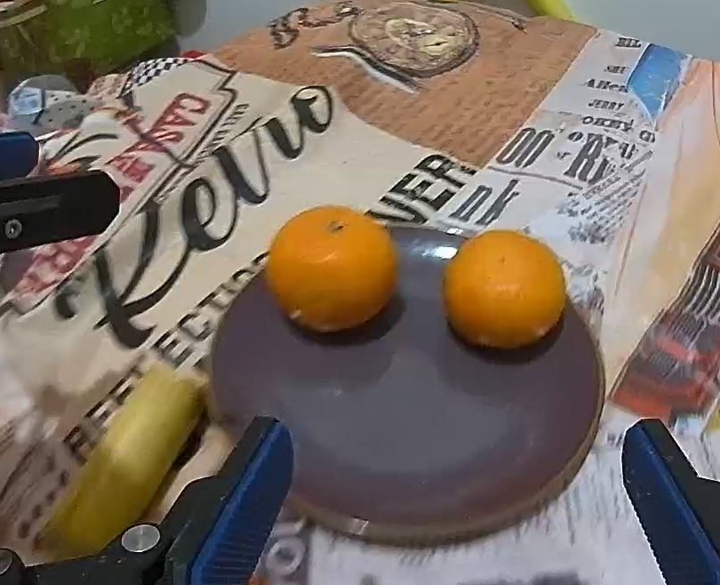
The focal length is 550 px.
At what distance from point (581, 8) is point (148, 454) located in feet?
4.143

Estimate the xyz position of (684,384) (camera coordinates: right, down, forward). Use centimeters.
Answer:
(16.7, 4.9, 24.8)

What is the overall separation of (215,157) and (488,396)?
0.862ft

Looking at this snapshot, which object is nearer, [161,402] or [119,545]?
[119,545]

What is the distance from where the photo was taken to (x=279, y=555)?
0.703ft

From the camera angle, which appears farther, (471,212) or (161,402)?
(471,212)

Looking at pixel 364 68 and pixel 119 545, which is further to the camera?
pixel 364 68

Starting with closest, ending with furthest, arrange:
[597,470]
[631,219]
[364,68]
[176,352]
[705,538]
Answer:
[705,538], [597,470], [176,352], [631,219], [364,68]

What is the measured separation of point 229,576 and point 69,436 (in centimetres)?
23.3

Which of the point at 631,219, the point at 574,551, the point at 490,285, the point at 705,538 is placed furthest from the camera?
the point at 631,219

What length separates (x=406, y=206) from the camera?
373mm

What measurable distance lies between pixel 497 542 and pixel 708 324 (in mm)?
177

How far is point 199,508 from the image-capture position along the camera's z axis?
0.083m

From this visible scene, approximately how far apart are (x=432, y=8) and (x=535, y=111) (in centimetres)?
20.1

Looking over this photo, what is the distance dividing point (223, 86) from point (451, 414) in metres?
0.390

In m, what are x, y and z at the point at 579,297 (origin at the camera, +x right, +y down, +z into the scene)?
(0.124, 0.003, 0.295)

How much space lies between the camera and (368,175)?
1.329 ft

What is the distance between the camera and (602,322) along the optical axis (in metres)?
0.280

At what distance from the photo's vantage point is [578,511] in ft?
0.705

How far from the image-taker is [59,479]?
0.791 ft

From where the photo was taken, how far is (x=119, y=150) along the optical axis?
0.424 metres

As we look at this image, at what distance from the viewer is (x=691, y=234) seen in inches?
12.37

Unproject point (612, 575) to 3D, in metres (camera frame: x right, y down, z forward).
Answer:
(0.101, 0.121, 0.191)
